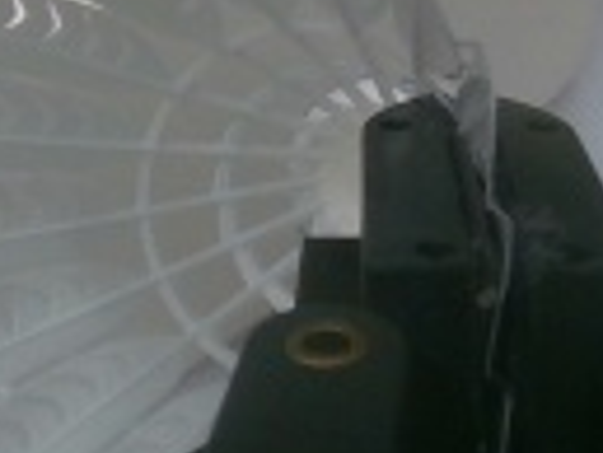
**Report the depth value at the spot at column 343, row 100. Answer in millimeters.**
163 millimeters.

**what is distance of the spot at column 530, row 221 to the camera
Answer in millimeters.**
85 millimeters.

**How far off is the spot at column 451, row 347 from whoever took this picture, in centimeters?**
8.1 centimeters.

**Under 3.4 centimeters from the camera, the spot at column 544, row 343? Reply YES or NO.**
NO.

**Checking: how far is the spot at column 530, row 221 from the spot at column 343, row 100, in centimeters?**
8.1 centimeters.

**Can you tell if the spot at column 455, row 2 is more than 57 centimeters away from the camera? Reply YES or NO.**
NO.

